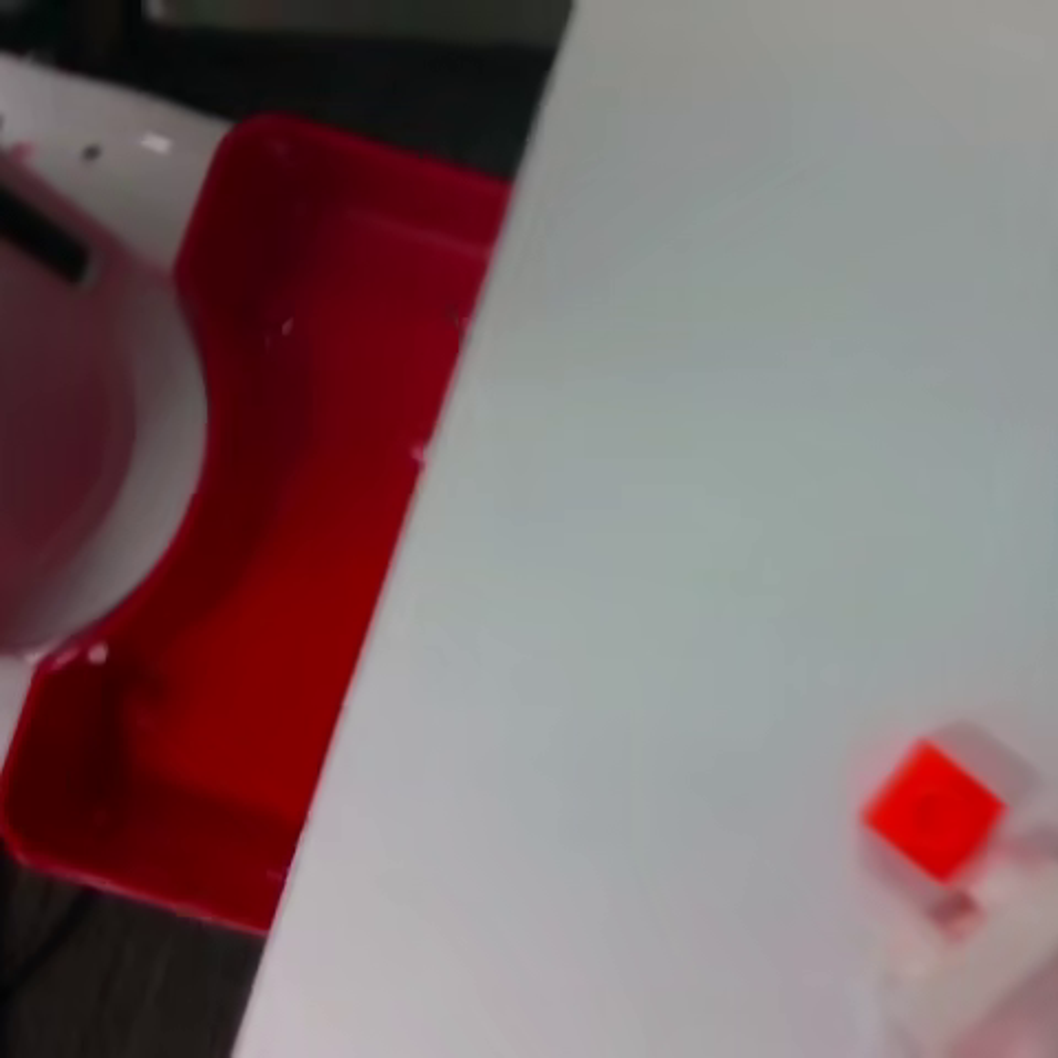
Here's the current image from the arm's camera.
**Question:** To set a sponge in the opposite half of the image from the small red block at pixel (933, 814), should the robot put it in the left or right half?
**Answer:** Left.

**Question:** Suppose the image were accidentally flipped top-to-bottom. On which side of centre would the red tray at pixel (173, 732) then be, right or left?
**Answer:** Left.

